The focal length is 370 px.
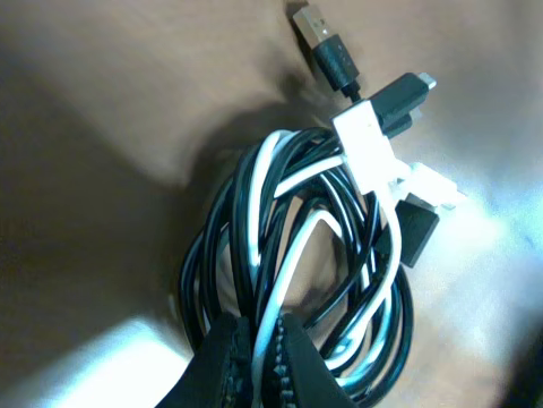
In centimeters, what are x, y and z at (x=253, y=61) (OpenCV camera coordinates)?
(-0.6, -4.5, 11.7)

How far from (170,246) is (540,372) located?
353mm

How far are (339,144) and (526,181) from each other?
0.827 ft

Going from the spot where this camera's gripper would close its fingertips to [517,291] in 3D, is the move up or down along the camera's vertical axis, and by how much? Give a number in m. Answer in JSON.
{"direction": "down", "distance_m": 0.036}

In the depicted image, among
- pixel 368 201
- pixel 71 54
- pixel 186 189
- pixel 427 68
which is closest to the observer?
pixel 71 54

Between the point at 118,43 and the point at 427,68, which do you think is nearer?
the point at 118,43

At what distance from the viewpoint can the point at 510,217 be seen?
27.5cm

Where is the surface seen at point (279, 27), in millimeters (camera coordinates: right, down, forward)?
(3, -59, 123)

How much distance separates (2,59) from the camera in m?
0.076

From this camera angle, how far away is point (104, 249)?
0.093m

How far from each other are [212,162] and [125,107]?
29mm

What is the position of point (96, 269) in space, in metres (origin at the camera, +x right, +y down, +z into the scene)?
(-0.045, 0.017, 0.092)

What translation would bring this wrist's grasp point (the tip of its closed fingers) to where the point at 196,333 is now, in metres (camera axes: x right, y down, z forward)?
(-0.017, 0.003, 0.009)

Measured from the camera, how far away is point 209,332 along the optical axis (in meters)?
0.080

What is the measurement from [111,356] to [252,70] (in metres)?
0.094

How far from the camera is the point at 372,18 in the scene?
6.01 inches

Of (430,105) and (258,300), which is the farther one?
(430,105)

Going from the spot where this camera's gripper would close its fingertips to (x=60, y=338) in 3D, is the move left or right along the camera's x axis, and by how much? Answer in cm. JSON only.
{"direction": "left", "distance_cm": 4.8}

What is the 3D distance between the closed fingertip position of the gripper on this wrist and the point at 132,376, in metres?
0.038

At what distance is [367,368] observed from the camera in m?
0.132

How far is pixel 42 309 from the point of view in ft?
0.280

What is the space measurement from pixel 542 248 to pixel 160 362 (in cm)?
35.1

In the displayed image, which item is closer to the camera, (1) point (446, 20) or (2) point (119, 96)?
(2) point (119, 96)

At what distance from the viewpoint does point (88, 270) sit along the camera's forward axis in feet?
0.300

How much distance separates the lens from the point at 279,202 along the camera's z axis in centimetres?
11.1

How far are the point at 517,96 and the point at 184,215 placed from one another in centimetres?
26.2

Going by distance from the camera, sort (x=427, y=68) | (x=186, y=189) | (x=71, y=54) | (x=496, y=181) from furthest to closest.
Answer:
1. (x=496, y=181)
2. (x=427, y=68)
3. (x=186, y=189)
4. (x=71, y=54)
